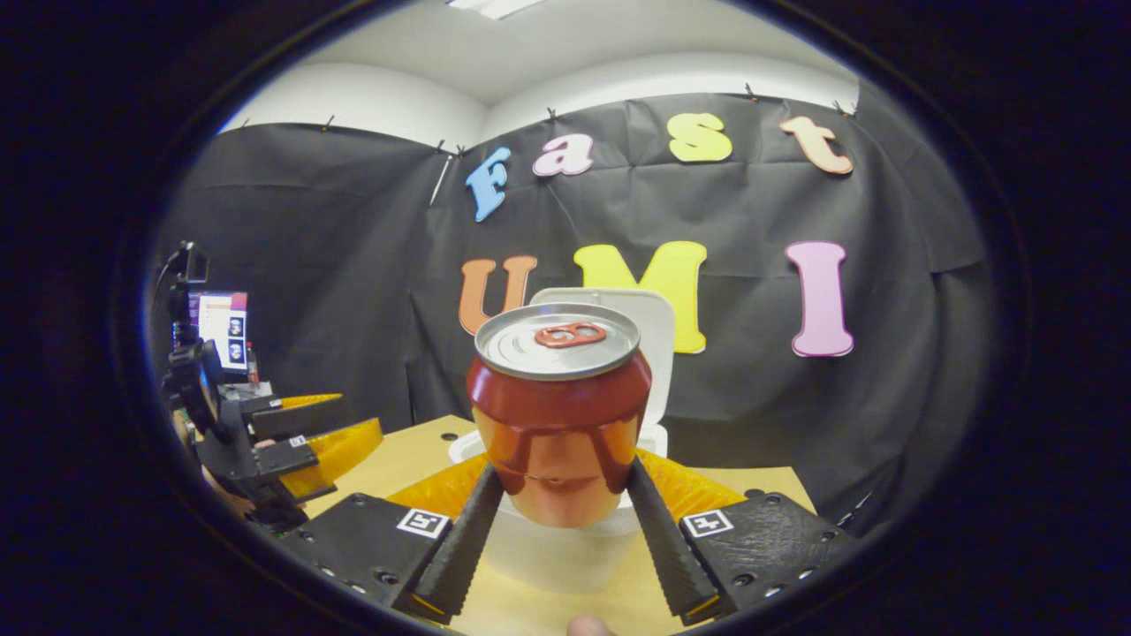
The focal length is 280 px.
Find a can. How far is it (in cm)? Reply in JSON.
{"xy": [559, 376], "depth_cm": 7.7}
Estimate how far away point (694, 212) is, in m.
0.611
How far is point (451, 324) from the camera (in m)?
0.980
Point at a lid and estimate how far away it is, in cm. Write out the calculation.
Location: (559, 341)
Edge pixels: (474, 341), (639, 341)
Span in the image = 639 - 474 = 165 px
True span ≈ 5.5 cm
Distance = focal length × true span / span in the image = 280 × 5.5 / 165 = 9.3 cm
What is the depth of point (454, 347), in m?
0.967
